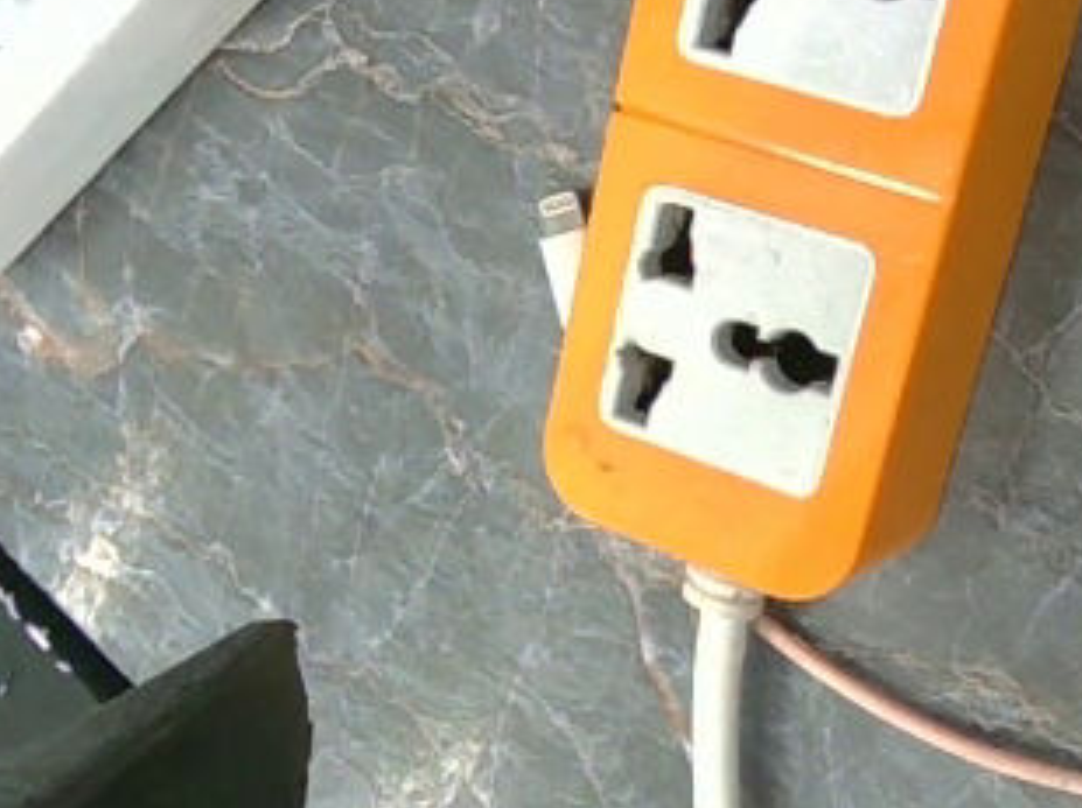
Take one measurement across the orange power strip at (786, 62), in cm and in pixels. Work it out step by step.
Real size ~ 5.4 cm
Endpoints: (637, 21), (1045, 135)
Size in the image = sqrt((1045 - 637)**2 + (135 - 21)**2) = 424 px
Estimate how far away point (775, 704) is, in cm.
23.8
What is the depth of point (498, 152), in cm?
24.1
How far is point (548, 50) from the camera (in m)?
0.23
